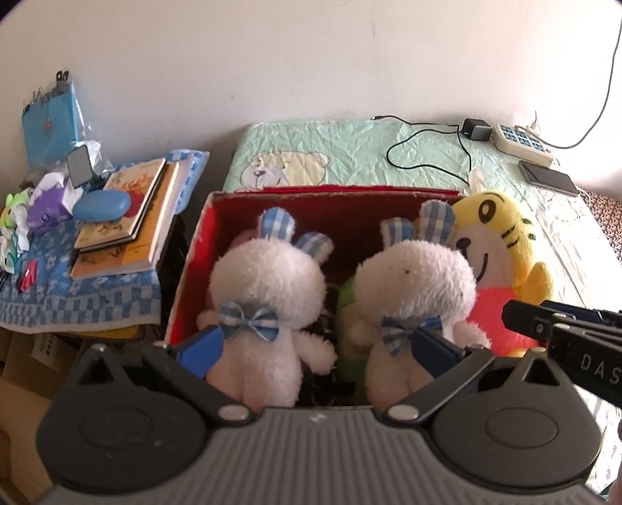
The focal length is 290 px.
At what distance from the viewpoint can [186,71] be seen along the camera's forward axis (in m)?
0.482

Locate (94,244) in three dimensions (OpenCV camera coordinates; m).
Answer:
(-0.390, -0.022, 0.385)

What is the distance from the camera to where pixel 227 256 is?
189mm

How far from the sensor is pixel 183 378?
71 millimetres

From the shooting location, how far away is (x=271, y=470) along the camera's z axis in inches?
1.66

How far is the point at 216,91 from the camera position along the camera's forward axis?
53.3 cm

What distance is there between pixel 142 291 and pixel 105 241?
128 millimetres

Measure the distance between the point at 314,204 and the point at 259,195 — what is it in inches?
2.04

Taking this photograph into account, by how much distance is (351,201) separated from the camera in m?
0.262

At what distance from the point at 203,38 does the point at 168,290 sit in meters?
0.501

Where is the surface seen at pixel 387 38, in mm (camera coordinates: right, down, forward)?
(134, -447, 454)

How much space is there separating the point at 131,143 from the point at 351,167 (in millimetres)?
576

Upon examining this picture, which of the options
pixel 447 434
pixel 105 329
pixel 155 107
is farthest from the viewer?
pixel 155 107

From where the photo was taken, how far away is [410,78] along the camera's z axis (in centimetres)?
52.6

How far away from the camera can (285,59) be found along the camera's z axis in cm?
49.2

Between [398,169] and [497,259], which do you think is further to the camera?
[398,169]

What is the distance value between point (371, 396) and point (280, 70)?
0.601 m

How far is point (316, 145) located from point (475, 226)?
1.350 ft

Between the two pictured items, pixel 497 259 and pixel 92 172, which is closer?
pixel 497 259

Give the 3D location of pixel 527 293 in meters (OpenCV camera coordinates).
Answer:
(0.158, 0.027, 0.180)

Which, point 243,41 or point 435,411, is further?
point 243,41

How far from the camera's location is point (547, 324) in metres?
0.114

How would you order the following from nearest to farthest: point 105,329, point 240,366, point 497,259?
point 240,366
point 497,259
point 105,329
